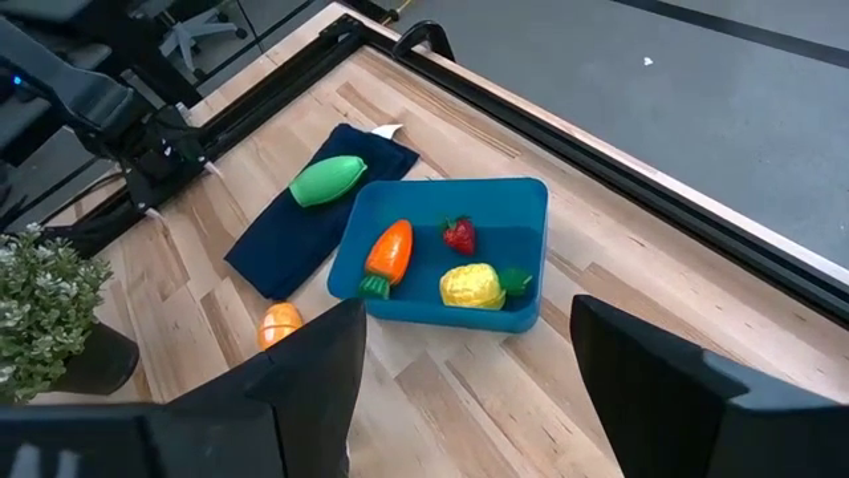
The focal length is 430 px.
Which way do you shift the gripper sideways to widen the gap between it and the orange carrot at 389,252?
Right.

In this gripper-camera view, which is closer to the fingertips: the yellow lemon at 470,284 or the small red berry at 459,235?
The yellow lemon.

